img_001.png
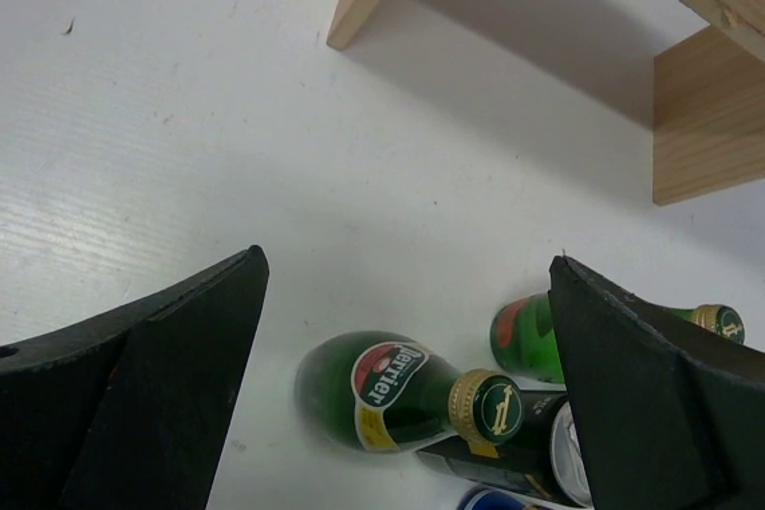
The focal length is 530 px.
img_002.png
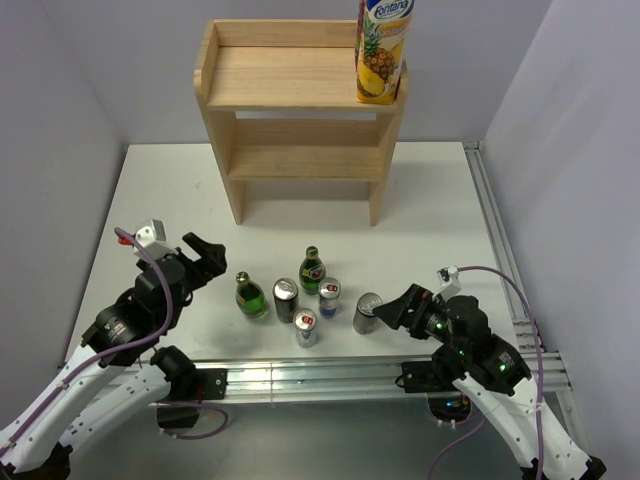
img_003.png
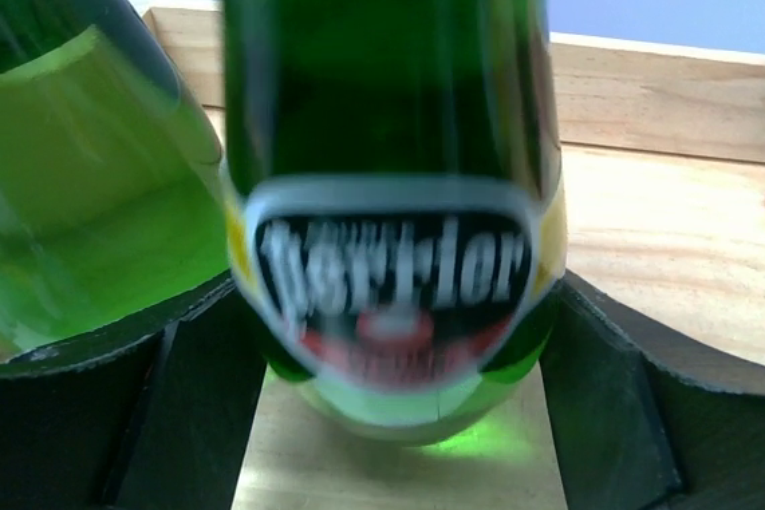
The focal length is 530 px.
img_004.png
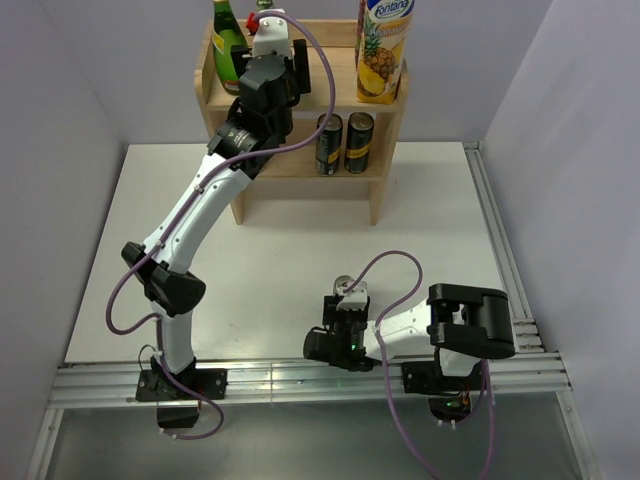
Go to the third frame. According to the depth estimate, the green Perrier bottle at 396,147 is 0.080m from the camera.
